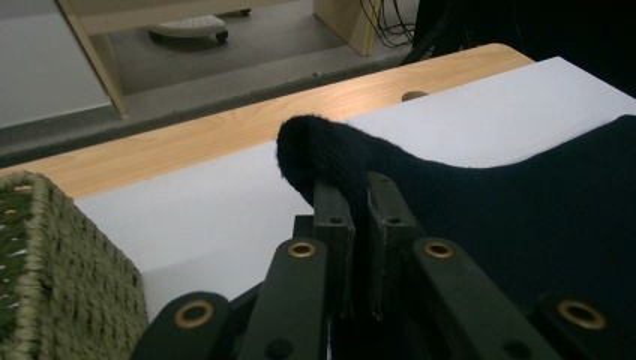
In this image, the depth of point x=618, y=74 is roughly 80.6 centimetres.
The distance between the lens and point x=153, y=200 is 29.7 centimetres.
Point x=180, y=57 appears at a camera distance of 160.5 centimetres.
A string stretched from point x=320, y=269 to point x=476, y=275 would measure 3.0 centimetres.
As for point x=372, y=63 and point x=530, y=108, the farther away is point x=372, y=63.
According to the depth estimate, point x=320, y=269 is 6.5 centimetres from the camera.
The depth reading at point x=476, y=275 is 6.2 centimetres.
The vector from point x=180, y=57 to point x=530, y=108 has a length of 161.4 centimetres.
